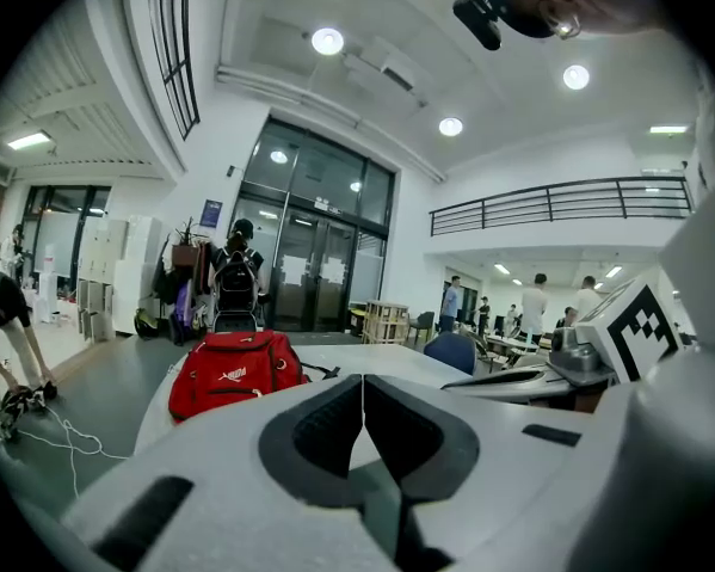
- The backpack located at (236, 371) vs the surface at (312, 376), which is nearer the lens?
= backpack located at (236, 371)
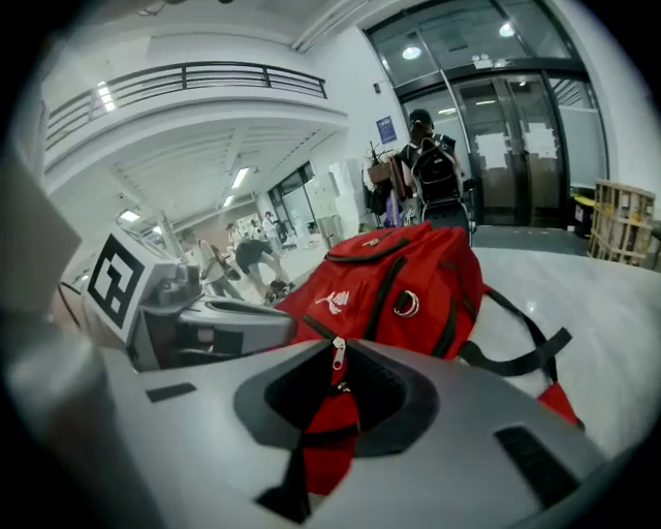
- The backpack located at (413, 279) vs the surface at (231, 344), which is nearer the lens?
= surface at (231, 344)
